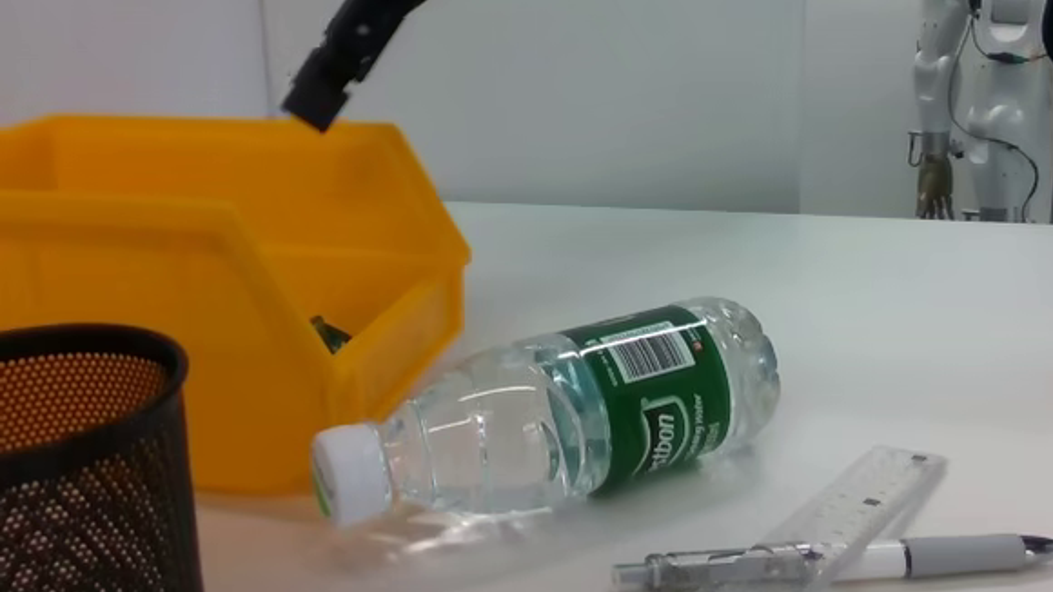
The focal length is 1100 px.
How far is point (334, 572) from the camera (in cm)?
37.3
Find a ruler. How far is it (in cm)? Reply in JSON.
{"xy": [805, 552], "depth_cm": 35.6}
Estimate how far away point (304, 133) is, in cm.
51.8
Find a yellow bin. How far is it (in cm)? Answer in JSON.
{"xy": [215, 235], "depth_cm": 38.9}
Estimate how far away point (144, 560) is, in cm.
27.5
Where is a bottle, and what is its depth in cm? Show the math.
Pixel: (541, 422)
Edge pixels: (316, 485), (774, 358)
Size in pixels = sqrt((774 - 316)**2 + (485 - 358)**2) = 475 px
Real size ~ 17.6 cm
Distance = focal length * real size / size in pixels = 1100 * 17.6 / 475 = 40.8 cm
